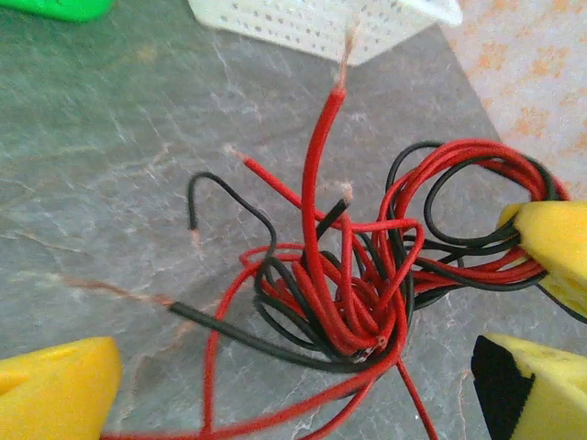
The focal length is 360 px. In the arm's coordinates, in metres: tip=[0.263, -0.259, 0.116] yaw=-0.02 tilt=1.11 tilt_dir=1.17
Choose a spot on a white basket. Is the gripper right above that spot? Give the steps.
White basket: at (310, 27)
Going straight down, the gripper lands at: (164, 387)
Offset right in the picture ≈ 0.058 m
Offset up in the picture ≈ 0.273 m
Picture right, in the arm's axes = (cos(yaw), sin(yaw)) = (cos(-0.02), sin(-0.02)) = (1.000, -0.020)
Picture up, in the arm's axes = (-sin(yaw), cos(yaw)) = (0.020, 1.000)
Move = offset right × picture right + offset up × picture up = 0.058 × (1.000, -0.020) + 0.273 × (0.020, 1.000) = (0.063, 0.272) m
Goal = tip + move = (0.263, -0.259) + (0.063, 0.272) = (0.326, 0.013) m
Length of the move = √(0.063² + 0.272²) = 0.279 m
Lined up (within 0.02 m)? 0.279 ≥ 0.02, so no
